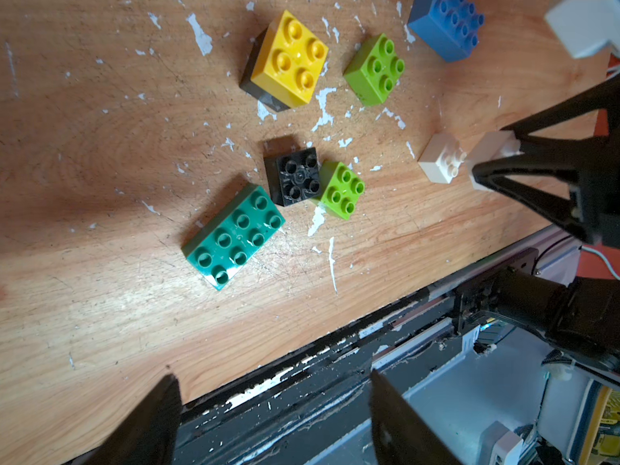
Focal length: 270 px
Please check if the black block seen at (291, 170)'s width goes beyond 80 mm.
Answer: no
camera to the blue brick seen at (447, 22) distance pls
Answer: roughly 216 mm
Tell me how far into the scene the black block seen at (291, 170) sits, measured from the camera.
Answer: roughly 183 mm
